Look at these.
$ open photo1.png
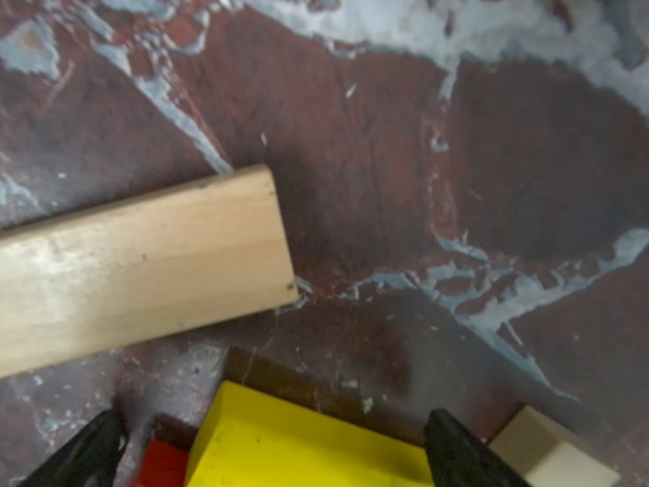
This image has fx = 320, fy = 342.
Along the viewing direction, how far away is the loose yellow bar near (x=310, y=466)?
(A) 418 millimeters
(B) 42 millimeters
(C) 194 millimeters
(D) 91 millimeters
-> (D)
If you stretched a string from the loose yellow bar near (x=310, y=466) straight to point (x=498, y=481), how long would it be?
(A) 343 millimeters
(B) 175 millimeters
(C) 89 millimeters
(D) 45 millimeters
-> (D)
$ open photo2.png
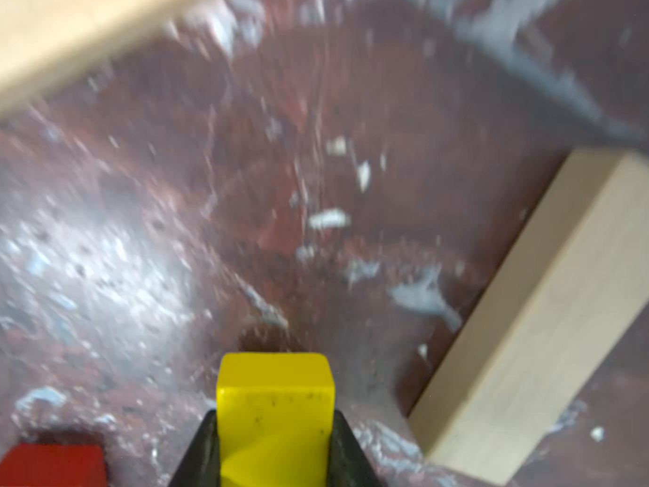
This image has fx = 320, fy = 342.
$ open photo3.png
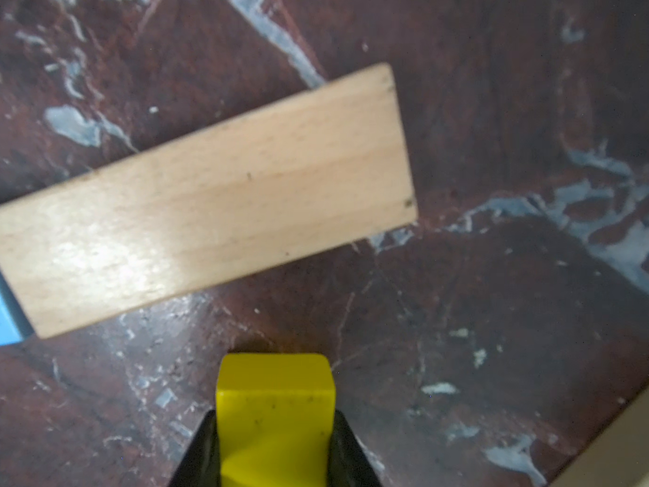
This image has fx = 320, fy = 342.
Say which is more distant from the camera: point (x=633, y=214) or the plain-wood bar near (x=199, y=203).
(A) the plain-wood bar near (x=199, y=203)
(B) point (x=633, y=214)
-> (B)
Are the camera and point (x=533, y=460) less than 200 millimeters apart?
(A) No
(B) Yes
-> (B)
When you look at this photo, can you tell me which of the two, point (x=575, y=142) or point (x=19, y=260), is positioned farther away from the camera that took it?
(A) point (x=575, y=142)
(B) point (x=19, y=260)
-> (A)
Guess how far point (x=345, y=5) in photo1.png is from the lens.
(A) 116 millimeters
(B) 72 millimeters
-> (B)
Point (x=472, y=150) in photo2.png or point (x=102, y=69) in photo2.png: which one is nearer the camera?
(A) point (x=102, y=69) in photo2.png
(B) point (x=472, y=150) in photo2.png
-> (A)
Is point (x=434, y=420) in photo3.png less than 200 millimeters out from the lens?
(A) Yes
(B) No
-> (A)
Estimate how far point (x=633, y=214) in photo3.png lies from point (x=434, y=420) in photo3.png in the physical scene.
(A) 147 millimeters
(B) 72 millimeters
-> (B)
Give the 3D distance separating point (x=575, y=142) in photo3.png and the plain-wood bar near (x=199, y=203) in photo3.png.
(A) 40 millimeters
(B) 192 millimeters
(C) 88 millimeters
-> (C)
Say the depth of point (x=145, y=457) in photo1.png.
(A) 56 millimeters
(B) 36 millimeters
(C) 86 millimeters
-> (C)
